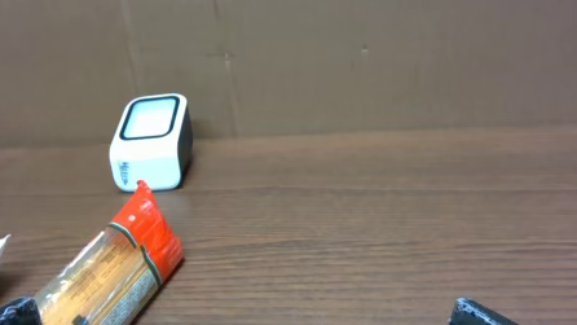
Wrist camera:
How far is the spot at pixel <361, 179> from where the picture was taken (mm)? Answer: 507 mm
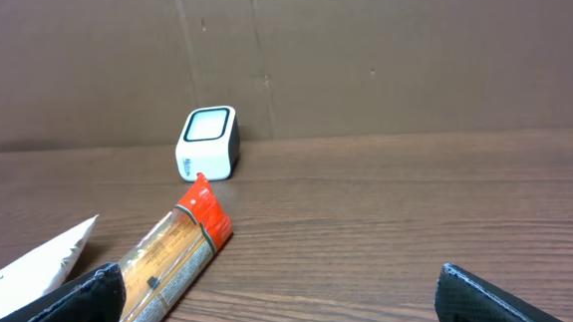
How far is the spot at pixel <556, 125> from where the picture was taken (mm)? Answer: 553 mm
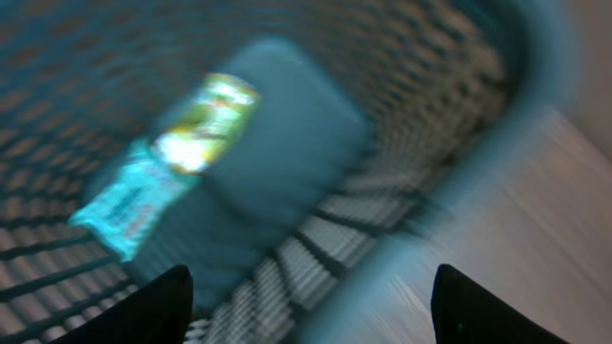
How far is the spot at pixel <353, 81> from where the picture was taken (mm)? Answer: 391 mm
